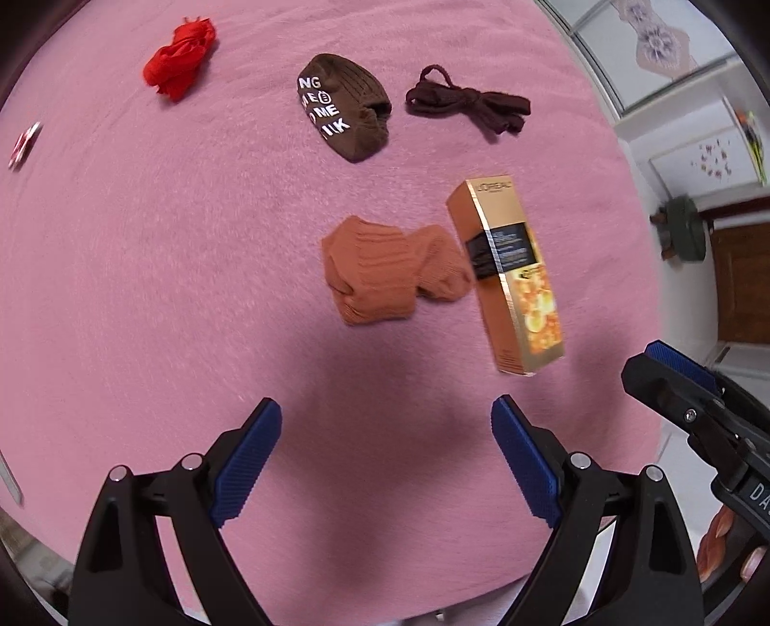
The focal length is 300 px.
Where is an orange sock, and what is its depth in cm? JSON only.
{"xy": [390, 267], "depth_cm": 15.0}
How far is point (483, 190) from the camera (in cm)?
15.7
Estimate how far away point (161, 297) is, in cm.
15.2
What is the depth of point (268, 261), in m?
0.17
